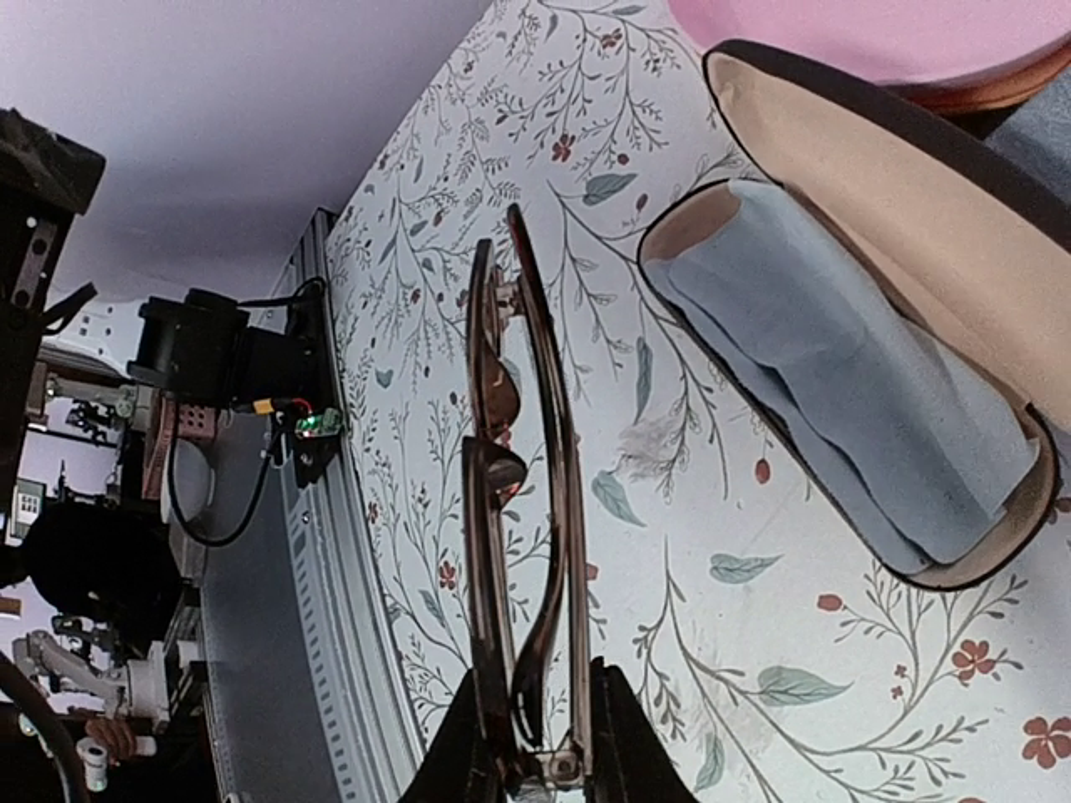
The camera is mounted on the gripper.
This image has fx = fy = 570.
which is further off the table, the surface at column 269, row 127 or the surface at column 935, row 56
The surface at column 269, row 127

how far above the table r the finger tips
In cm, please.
About 10.6 cm

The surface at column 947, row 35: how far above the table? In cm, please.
About 2.0 cm

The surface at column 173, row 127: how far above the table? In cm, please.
About 18.7 cm

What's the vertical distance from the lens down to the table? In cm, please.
About 18.2 cm

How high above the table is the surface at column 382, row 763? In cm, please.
About 0.0 cm

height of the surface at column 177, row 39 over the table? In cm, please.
About 22.2 cm

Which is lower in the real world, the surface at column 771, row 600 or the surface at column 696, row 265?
The surface at column 771, row 600

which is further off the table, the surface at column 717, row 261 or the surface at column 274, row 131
The surface at column 274, row 131

